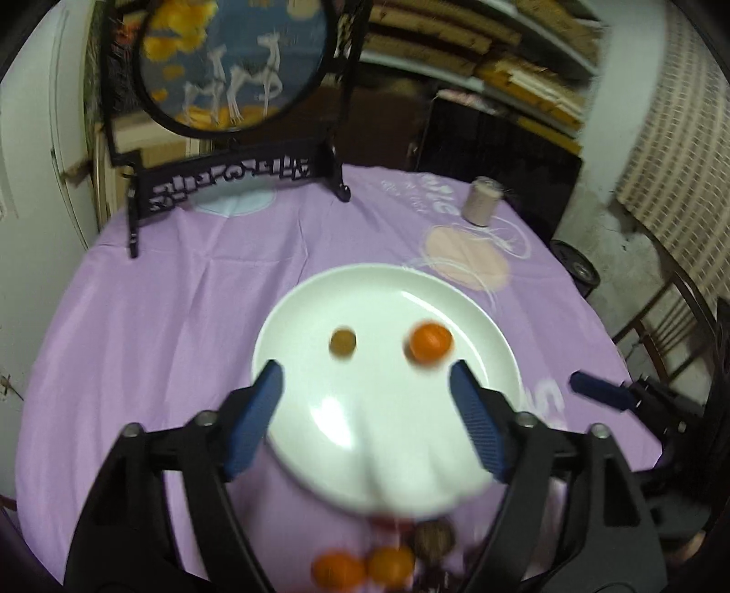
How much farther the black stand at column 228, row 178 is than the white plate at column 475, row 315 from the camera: 3.9 inches.
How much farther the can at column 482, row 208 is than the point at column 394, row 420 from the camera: 10.7 inches.
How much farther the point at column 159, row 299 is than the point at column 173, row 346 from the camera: 1.4 inches.
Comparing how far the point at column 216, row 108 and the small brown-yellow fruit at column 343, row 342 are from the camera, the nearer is the small brown-yellow fruit at column 343, row 342.
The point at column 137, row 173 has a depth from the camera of 11.2 inches.
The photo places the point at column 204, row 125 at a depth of 12.1 inches.
